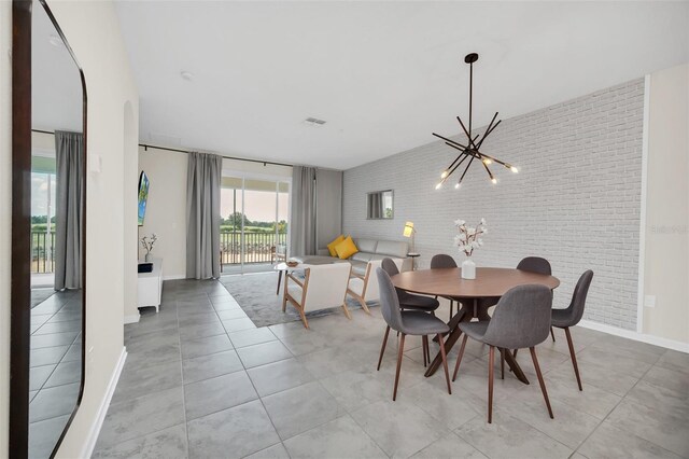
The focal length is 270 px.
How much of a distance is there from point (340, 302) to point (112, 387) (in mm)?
2332

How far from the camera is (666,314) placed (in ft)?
9.29

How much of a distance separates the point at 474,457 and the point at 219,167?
645 centimetres

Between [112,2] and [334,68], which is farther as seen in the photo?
[334,68]

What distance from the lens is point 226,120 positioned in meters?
4.23

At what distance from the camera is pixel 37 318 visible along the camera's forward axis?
0.88m

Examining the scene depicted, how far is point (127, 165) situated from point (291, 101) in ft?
6.58

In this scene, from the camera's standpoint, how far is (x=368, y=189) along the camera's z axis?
698cm

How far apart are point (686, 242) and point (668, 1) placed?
2200 millimetres

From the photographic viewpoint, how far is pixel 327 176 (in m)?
7.75

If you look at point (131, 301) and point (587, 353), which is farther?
point (131, 301)

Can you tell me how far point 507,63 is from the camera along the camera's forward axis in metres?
2.67

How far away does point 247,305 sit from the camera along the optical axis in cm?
411

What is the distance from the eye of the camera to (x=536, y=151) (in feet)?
12.4

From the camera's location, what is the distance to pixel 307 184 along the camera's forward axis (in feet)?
24.0

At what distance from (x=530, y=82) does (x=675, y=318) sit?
9.39 ft

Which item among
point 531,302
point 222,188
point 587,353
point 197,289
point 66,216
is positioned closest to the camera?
point 66,216

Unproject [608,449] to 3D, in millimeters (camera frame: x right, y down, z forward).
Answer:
(1491, 1242, 1546)

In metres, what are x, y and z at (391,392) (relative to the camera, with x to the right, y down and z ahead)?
(0.35, 1.22, 2.05)

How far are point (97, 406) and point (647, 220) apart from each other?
16.5 feet

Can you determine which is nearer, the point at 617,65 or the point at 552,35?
the point at 552,35

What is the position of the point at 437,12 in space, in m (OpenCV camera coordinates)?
(0.70, -1.63, 2.06)

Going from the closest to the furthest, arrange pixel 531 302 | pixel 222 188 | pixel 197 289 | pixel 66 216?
pixel 66 216, pixel 531 302, pixel 197 289, pixel 222 188
